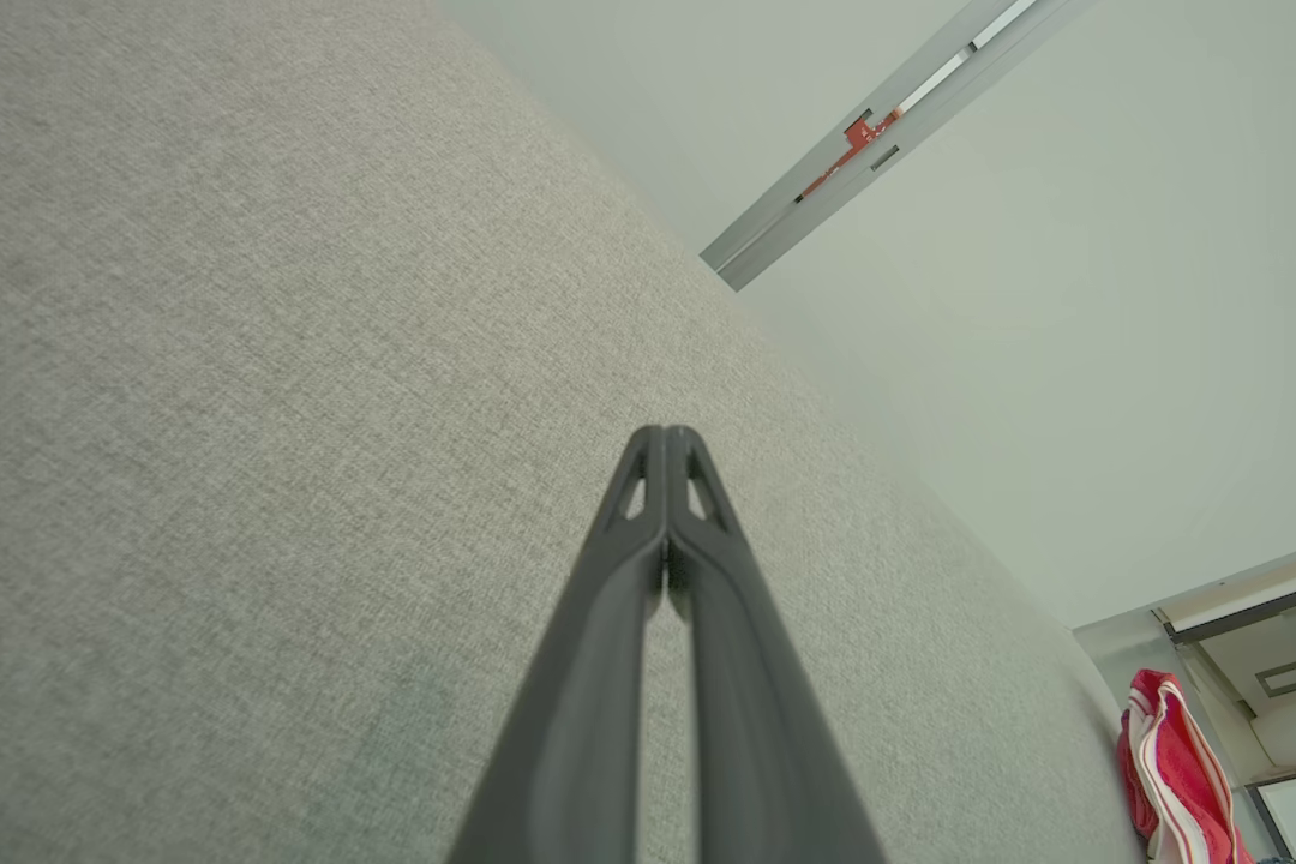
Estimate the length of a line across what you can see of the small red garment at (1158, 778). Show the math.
True size ≈ 7.6 cm
Edge pixels: (1124, 789), (1218, 759)
Size in the image = √((1218 − 1124)² + (789 − 759)²) = 99 px
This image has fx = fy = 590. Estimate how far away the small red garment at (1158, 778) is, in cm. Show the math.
Distance = focal length × true size / size in the image = 590 × 7.6 / 99 = 45.3 cm
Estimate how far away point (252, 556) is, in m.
0.14
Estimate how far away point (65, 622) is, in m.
0.11
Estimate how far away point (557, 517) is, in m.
0.20
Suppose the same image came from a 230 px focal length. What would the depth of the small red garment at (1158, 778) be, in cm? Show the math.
Distance = focal length × true size / size in the image = 230 × 7.6 / 99 = 17.7 cm
